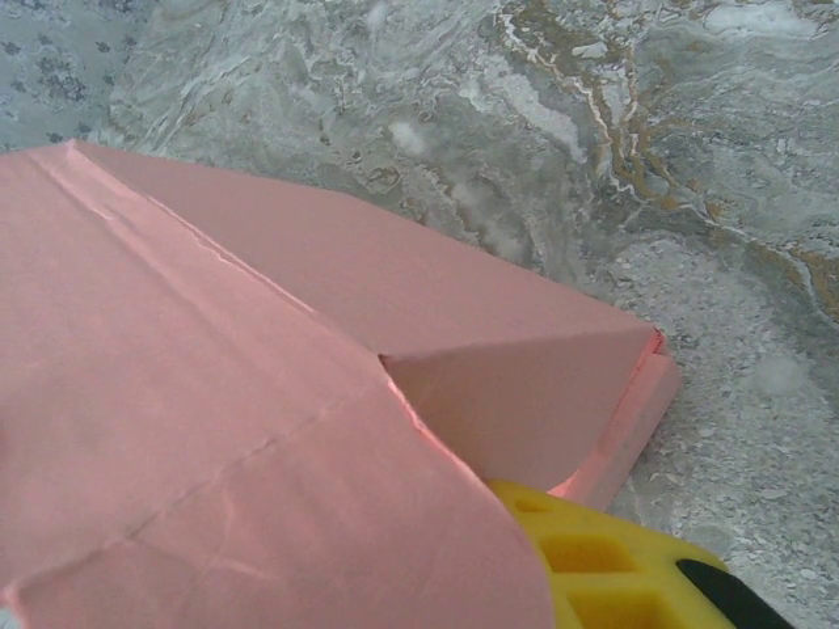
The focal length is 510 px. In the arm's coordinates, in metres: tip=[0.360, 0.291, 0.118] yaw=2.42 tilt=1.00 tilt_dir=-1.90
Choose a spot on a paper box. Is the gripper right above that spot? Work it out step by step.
Paper box: pixel (266, 380)
Where the gripper would land: (580, 529)
Error right in the image ≈ 0.001 m
Error up in the image ≈ 0.013 m
Image right, in the arm's axes = (cos(yaw), sin(yaw)) = (cos(2.42), sin(2.42)) = (-0.751, 0.661)
Image up, in the arm's axes = (-sin(yaw), cos(yaw)) = (-0.661, -0.751)
Move = error right × image right + error up × image up = 0.001 × (-0.751, 0.661) + 0.013 × (-0.661, -0.751) = (-0.009, -0.009) m
Target = tip + move = (0.360, 0.291) + (-0.009, -0.009) = (0.351, 0.282) m
Distance to move = √((-0.009)² + (-0.009)²) = 0.013 m
Lined up (within 0.02 m)? 0.013 < 0.02, so yes
